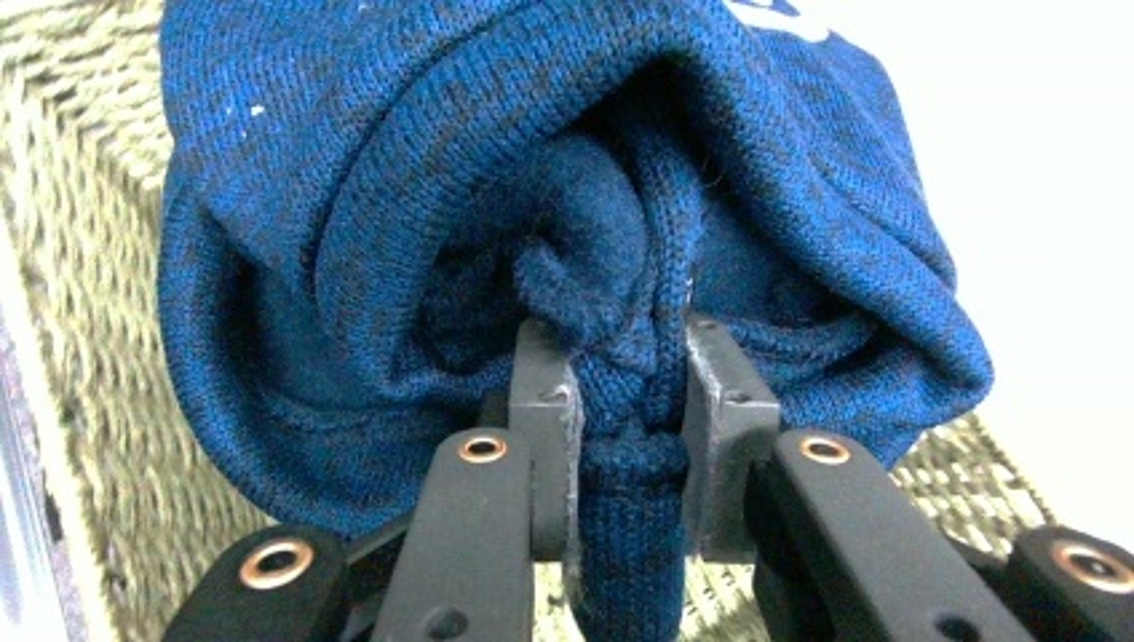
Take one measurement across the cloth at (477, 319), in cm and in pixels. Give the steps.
Physical size ~ 13.4 cm
Edge pixels: (161, 319), (966, 319)
Apparent size = 966 - 161 = 805 px
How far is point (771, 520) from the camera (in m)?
0.071
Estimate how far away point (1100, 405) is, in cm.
32.5
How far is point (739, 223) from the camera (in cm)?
9.5
